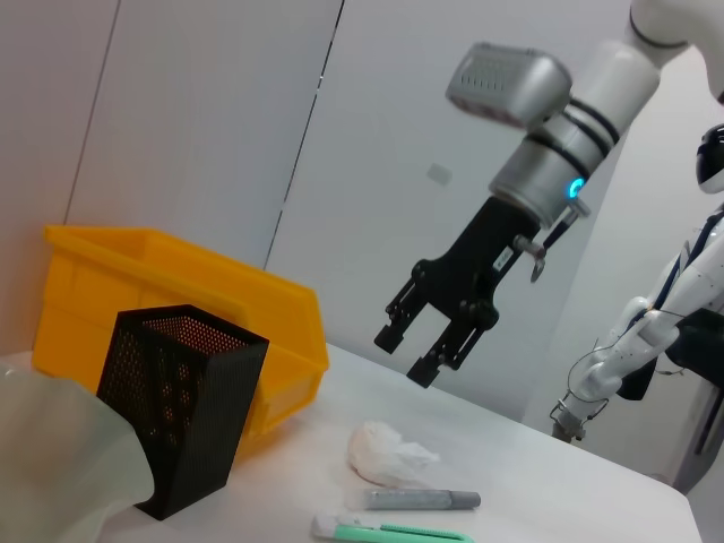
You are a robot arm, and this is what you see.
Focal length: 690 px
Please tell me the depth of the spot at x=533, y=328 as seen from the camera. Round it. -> 88 centimeters.
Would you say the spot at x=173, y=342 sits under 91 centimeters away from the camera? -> Yes.
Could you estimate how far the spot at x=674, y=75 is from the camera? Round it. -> 240 centimeters.
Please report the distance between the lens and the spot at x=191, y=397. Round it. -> 41 centimeters.
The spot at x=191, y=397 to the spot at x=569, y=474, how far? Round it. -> 47 centimeters.
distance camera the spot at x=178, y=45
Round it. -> 66 centimeters.
